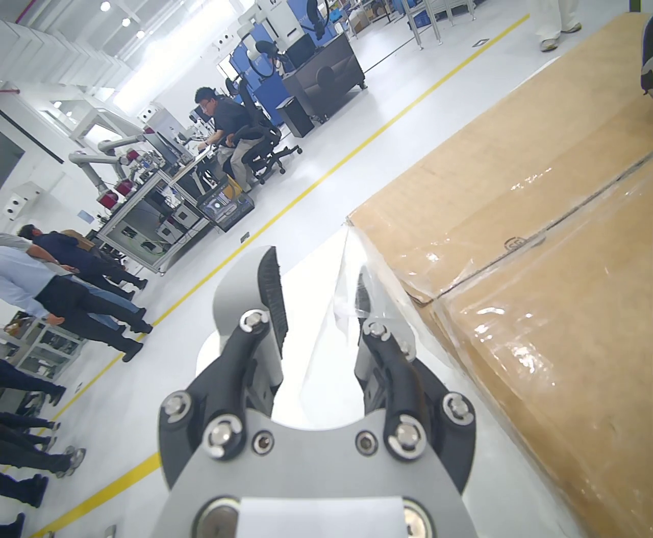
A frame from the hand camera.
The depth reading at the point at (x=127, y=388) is 1.98 m.
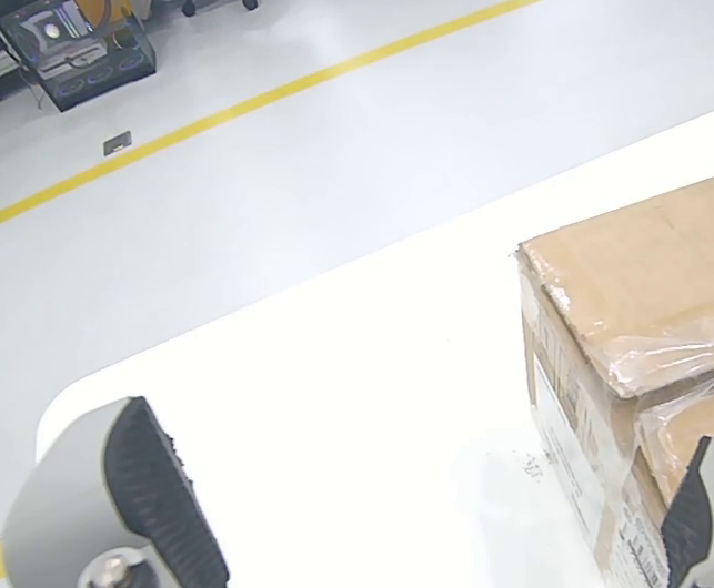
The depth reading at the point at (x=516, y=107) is 1.92 m.
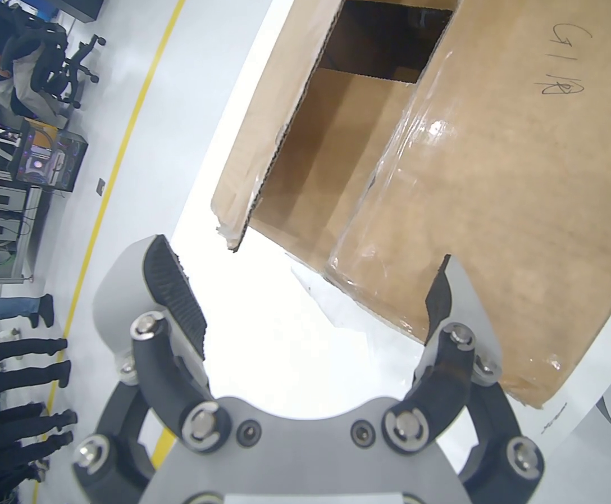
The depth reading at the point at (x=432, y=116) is 0.14 m.
